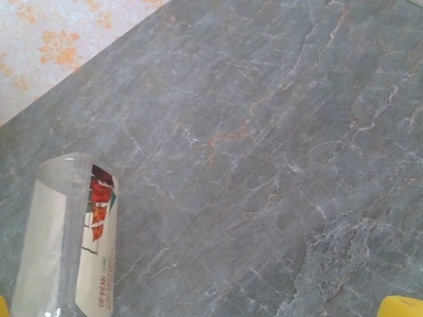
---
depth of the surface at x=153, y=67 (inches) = 17.1
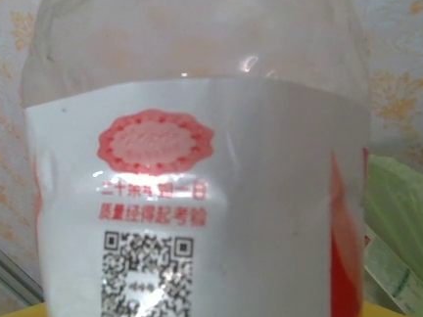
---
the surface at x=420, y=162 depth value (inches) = 14.6
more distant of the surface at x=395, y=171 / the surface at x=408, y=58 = surface at x=408, y=58
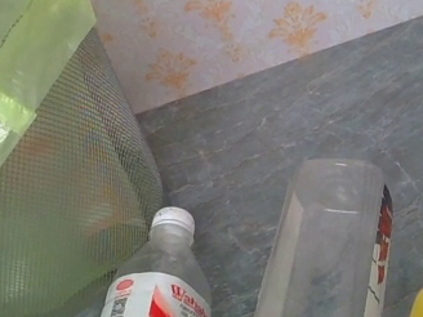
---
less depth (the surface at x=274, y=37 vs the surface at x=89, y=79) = surface at x=89, y=79
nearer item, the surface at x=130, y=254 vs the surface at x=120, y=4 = surface at x=130, y=254
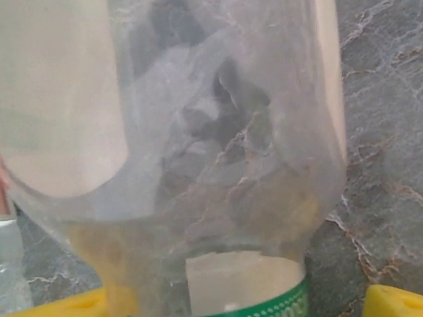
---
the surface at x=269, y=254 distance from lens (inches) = 2.6
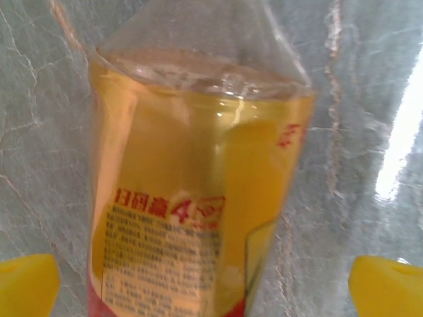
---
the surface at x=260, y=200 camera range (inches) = 2.9
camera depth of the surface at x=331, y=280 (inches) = 5.7
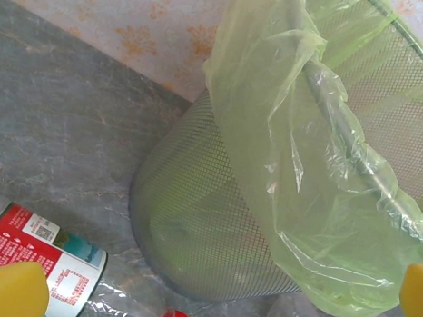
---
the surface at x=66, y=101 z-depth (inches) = 16.3
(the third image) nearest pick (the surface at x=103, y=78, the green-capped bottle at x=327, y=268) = green-capped bottle at x=327, y=268
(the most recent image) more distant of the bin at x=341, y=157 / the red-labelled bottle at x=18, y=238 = red-labelled bottle
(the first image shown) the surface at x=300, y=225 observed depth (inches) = 10.2
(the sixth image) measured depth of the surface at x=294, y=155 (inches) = 7.4
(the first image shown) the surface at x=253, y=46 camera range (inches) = 15.1
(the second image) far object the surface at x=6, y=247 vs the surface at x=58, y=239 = surface at x=6, y=247
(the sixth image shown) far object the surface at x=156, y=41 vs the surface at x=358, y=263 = surface at x=156, y=41
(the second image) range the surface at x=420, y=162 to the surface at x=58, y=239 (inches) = 15.2
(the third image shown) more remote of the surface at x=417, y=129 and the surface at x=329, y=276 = surface at x=417, y=129
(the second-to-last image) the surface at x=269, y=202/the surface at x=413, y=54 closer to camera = surface at x=269, y=202
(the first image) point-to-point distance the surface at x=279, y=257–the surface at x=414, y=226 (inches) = 3.3
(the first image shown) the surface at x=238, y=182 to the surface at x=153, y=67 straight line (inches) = 8.0
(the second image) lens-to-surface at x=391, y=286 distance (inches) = 12.1
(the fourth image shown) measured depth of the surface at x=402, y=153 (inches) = 3.7
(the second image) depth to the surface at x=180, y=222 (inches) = 2.0
